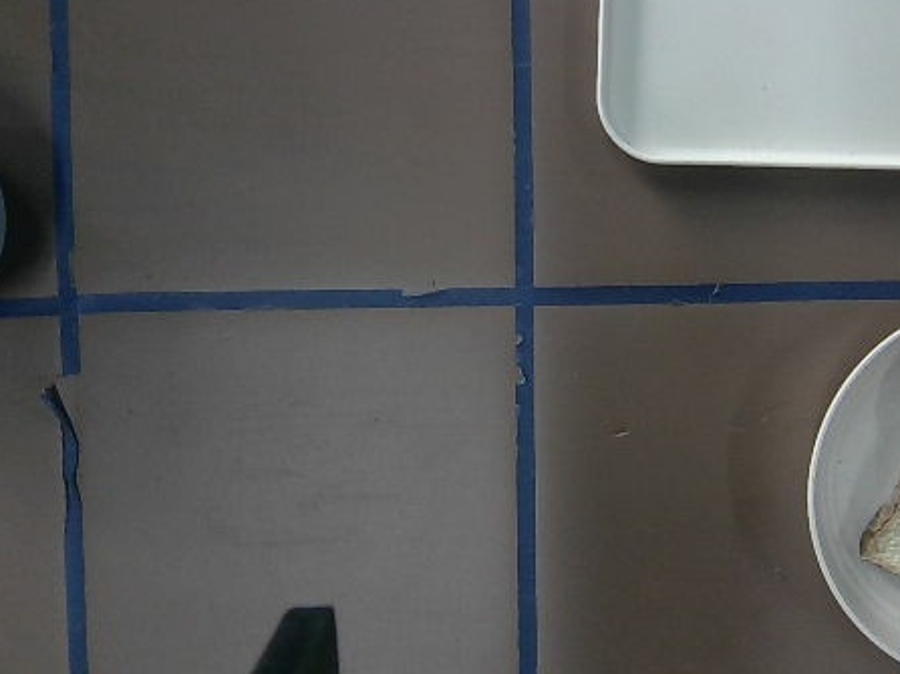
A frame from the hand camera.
Tell me if the plate at x=872, y=417 is on the right or left side of the gripper as shown in the photo.
right
Would the fingertips go beyond being level with the plate at x=872, y=417 if the gripper moved 10 in the way it points?
No
